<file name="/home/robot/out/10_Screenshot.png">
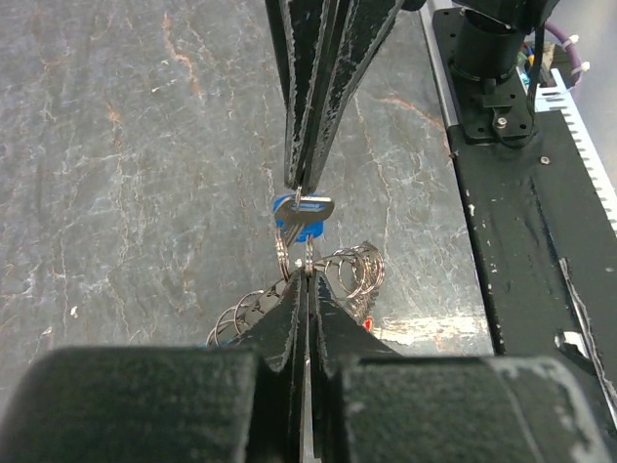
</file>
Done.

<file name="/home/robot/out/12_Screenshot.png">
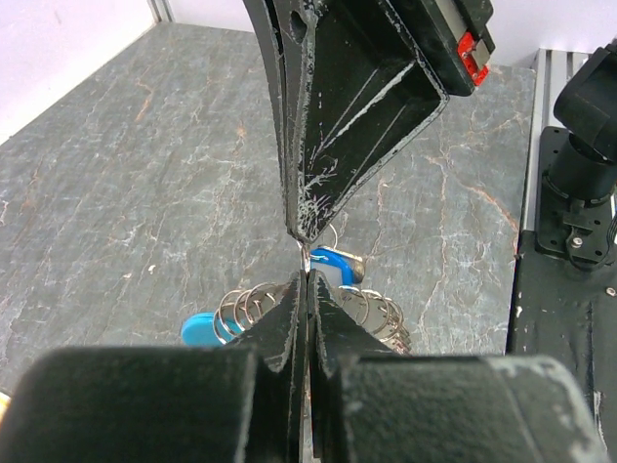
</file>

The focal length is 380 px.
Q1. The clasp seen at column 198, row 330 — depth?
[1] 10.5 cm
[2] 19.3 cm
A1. 2

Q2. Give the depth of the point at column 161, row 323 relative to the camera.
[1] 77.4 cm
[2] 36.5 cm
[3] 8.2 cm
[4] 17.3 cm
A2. 2

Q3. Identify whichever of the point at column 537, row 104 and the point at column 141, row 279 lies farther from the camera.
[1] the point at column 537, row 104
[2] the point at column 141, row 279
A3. 1

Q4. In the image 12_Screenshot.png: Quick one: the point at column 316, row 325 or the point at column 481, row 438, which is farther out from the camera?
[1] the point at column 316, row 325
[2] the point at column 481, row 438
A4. 1

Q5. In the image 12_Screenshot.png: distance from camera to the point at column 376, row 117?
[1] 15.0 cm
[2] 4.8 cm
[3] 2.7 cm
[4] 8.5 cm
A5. 1

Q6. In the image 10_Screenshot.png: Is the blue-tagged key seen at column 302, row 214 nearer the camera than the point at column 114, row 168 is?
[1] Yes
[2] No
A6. 1

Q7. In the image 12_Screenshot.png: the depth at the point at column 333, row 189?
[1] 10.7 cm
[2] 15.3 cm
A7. 2

